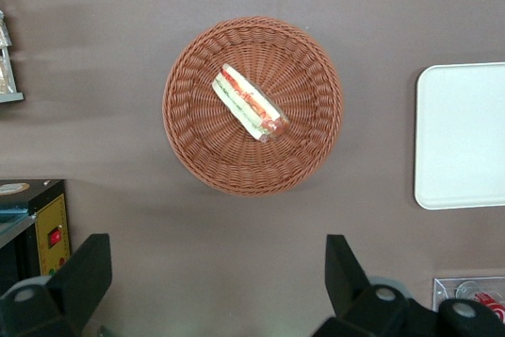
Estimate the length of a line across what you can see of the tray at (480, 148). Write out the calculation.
Real span ≈ 25.5 cm
Edge pixels: (480, 63), (480, 207)
Apparent span = 207 - 63 = 144 px
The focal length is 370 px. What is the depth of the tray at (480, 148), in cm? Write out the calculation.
Depth = focal length · real span / apparent span = 370 · 25.5 / 144 = 65.5 cm
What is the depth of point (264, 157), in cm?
61.8
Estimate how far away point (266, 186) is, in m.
0.58
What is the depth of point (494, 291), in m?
0.68
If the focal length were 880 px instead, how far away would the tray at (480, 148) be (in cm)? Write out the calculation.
Depth = focal length · real span / apparent span = 880 · 25.5 / 144 = 155.8 cm
